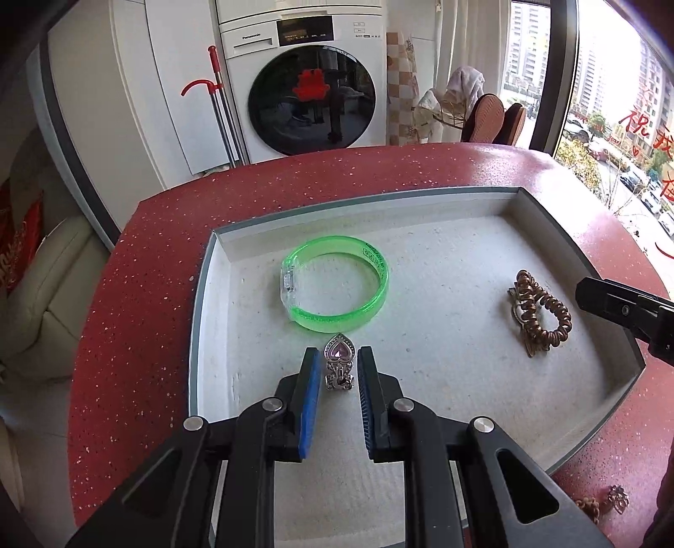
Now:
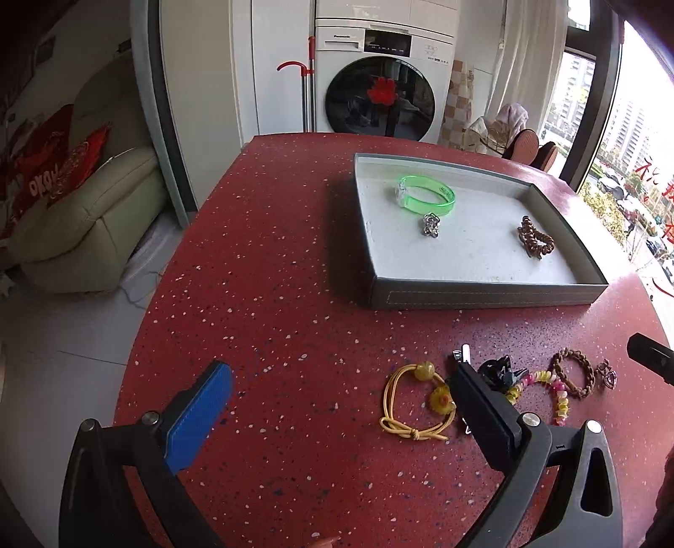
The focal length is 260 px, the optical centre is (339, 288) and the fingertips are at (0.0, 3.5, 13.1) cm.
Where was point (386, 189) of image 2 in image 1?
[271, 278]
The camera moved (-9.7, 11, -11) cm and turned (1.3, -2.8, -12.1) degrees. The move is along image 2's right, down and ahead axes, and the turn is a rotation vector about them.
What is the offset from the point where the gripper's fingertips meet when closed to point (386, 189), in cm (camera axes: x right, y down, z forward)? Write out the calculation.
Match in image 1: (271, 278)
Lens distortion: small
Without the rotation = (271, 278) rotated by (-1.3, 2.8, 12.1) degrees = (287, 271)
Disparity in x = 287 - 386 = -99 px
Pixels from centre = 287 - 339 = -52 px
Depth = (focal length · move right - pixels from centre · move ahead) / disparity = (260 · (-9.7) - (-52) · (-11)) / (-99) = (-2522 - 572) / (-99) = -3094 / (-99) = 31.3 cm
Right of the camera ≈ 5.9 cm
Down from the camera ≈ -12.7 cm
From the fingertips = (right, down, depth) - fingertips = (5.9, -12.7, 31.3) - (0.0, 3.5, 13.1) = (5.9, -16.2, 18.2) cm
Would closing now pinch that exact spot? no
